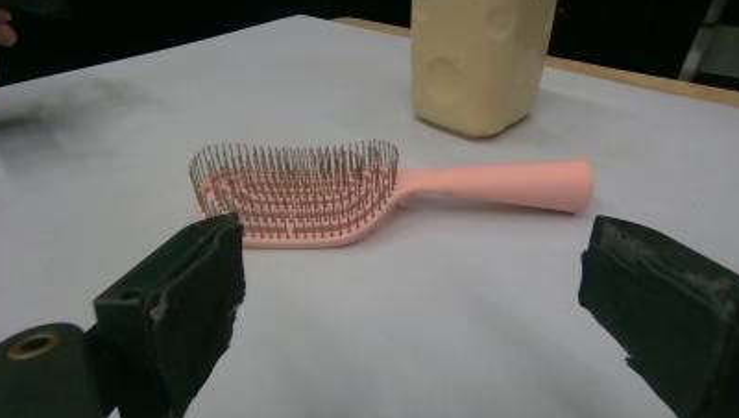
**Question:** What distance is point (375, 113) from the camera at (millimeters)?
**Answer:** 351 mm

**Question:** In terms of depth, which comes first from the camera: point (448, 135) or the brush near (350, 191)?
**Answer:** The brush near (350, 191)

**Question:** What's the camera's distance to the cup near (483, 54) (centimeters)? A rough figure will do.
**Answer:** 26 cm

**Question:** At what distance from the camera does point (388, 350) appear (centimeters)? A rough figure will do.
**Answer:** 17 cm

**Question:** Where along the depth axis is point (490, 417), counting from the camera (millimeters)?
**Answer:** 143 mm

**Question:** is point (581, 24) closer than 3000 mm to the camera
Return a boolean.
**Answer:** True

